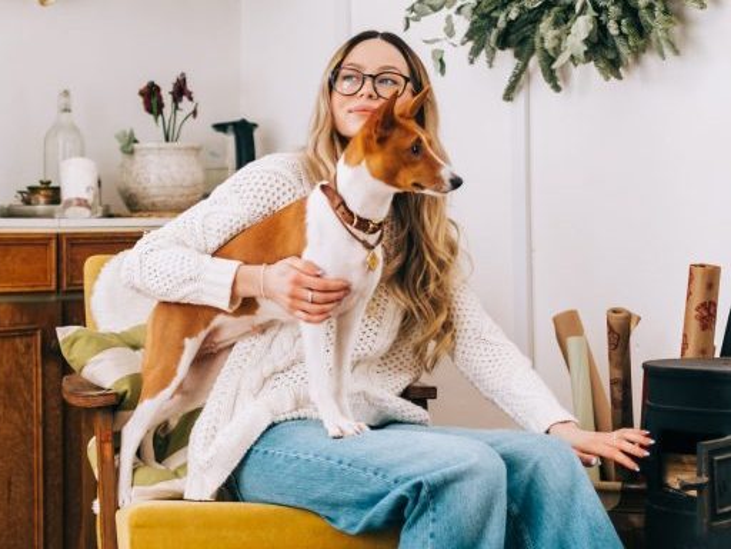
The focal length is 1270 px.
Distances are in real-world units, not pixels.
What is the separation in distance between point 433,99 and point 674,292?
87 centimetres

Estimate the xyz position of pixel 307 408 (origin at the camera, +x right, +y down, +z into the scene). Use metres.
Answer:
(-0.09, 0.22, 2.07)

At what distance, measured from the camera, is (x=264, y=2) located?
390cm

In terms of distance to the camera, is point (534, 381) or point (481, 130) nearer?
point (534, 381)

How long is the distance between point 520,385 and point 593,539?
42cm

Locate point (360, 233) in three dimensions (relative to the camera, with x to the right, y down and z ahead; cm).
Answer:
(-1, -6, 183)

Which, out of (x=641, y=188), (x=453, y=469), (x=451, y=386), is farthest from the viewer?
(x=451, y=386)

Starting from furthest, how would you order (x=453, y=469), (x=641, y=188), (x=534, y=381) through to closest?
(x=641, y=188), (x=534, y=381), (x=453, y=469)

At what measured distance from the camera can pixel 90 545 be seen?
2.66 m

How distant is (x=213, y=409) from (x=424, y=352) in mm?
422

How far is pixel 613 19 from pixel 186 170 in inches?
53.1

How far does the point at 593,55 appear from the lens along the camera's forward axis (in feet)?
9.06

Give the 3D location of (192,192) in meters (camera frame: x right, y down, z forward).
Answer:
(-0.48, -0.23, 3.52)

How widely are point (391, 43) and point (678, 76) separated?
81cm

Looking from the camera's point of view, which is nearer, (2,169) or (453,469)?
(453,469)

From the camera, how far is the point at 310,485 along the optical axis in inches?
74.9

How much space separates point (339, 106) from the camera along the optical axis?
211 centimetres

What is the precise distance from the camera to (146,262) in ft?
6.68

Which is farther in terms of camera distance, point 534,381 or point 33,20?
point 33,20

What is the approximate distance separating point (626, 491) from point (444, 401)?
0.94 meters

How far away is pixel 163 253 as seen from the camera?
79.4 inches

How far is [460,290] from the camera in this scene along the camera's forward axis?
2296 mm

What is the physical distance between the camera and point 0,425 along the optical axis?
306 cm
